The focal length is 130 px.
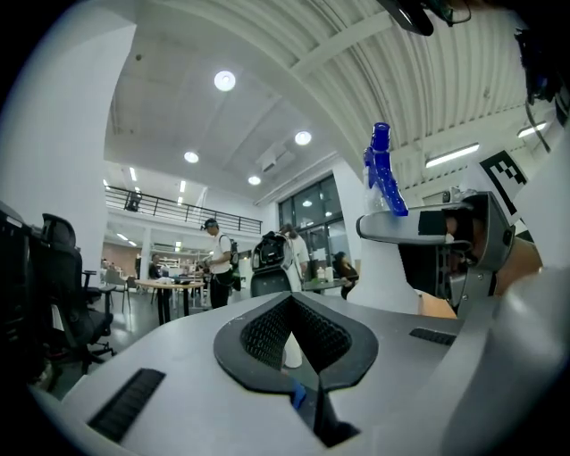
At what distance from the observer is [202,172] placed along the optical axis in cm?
529.6

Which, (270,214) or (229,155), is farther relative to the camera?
(270,214)

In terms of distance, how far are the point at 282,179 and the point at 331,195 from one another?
8.006 feet

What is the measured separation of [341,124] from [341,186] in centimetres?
341.2

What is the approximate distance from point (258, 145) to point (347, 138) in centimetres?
429.7

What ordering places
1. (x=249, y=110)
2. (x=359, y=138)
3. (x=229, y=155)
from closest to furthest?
(x=359, y=138), (x=249, y=110), (x=229, y=155)

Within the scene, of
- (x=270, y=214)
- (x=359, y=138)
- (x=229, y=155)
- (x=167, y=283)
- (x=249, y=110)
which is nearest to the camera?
(x=167, y=283)

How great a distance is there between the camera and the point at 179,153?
406.5 centimetres

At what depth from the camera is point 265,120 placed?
373.4 cm

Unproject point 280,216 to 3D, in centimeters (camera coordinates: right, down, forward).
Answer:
(-25.9, -61.6, 710.3)

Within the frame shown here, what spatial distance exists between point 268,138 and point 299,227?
12.753ft

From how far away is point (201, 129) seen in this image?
3.64 m

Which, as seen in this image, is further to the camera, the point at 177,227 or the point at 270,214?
the point at 270,214

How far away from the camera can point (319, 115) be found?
1120mm

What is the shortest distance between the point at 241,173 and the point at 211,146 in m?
1.96

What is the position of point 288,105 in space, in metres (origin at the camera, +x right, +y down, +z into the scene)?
(0.077, -3.744, 3.276)

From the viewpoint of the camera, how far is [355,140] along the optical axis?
1643mm

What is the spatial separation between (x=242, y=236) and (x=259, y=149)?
398.0 cm

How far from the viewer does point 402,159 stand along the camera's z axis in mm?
1738

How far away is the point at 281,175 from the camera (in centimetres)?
618.4

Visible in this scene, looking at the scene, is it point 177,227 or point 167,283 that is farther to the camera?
point 177,227

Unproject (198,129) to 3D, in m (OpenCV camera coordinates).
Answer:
(-3.004, -3.395, 3.604)

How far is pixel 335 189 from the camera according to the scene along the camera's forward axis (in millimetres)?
5105
